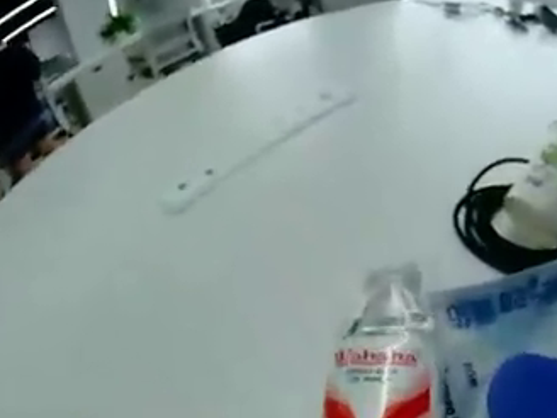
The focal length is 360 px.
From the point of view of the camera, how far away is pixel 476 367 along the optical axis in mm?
155

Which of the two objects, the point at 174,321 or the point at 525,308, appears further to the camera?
the point at 174,321

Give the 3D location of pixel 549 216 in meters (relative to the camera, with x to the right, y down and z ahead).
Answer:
(0.168, -0.003, 0.181)

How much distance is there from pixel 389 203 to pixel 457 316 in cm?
12.7

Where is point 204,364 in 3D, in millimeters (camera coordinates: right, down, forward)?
(-52, 97, 217)

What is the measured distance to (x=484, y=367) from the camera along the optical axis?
153 mm

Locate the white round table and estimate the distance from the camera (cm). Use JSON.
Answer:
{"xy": [180, 289], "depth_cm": 27.6}

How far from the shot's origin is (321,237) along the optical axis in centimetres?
27.6

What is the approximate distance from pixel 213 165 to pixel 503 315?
33.5 centimetres

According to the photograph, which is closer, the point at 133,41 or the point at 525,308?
the point at 525,308

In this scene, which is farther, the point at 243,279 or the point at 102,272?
the point at 102,272

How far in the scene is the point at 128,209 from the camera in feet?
1.305

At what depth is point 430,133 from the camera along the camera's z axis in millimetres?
359

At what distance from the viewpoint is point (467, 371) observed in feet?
0.510

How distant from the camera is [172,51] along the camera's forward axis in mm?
2857

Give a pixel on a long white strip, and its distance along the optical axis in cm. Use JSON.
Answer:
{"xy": [262, 146], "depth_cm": 41.5}

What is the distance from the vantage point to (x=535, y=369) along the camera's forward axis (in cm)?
13.9

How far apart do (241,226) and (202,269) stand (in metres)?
0.051

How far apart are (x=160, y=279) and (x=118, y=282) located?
0.172 ft
